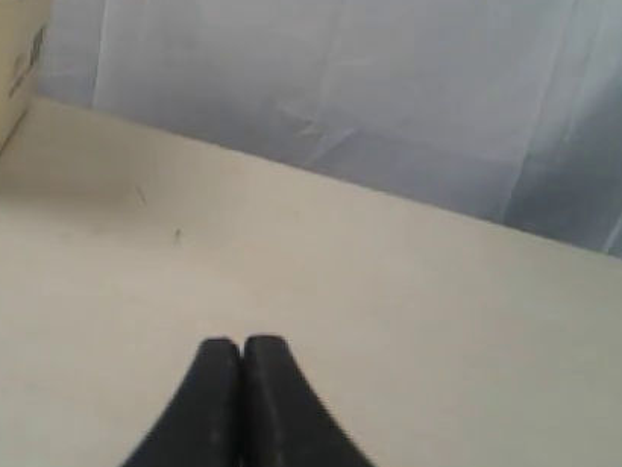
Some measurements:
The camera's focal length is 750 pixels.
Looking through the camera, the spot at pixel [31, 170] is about 0.55 m away.
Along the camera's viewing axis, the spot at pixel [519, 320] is 0.56 m out.
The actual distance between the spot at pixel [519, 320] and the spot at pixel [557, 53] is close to 0.32 m.
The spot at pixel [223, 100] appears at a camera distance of 0.79 m.
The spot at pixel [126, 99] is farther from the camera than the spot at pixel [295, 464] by 0.72 m.
